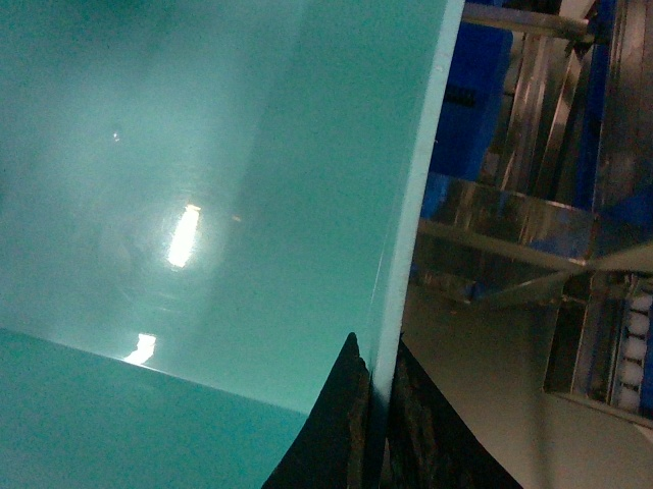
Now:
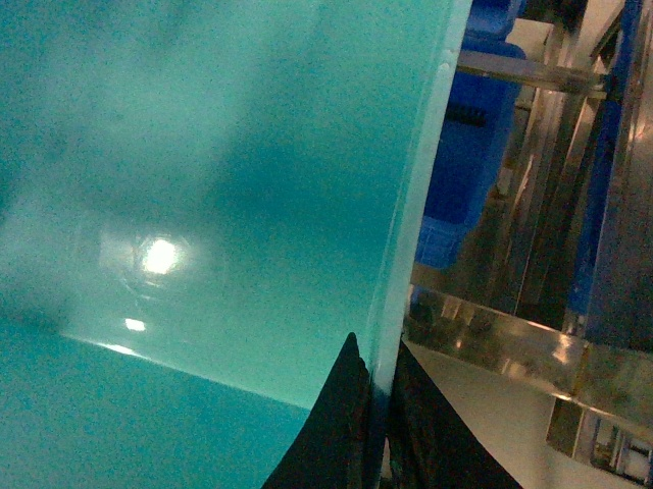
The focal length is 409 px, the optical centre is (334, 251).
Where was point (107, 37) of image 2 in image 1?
out of view
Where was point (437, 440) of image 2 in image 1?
on the gripper
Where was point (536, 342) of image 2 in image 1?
[554, 219]
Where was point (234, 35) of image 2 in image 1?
out of view
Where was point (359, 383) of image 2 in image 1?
on the gripper
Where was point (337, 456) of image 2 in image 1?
on the gripper
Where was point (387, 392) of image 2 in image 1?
on the gripper
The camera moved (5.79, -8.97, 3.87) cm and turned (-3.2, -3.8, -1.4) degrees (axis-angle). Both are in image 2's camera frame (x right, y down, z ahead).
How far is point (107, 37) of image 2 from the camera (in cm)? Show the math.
Match in image 1: out of view, so can't triangulate
Depth ≈ 20.9 cm
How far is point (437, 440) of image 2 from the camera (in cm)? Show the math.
Match in image 1: it moves with the camera, so can't triangulate
Depth ≈ 6.7 cm
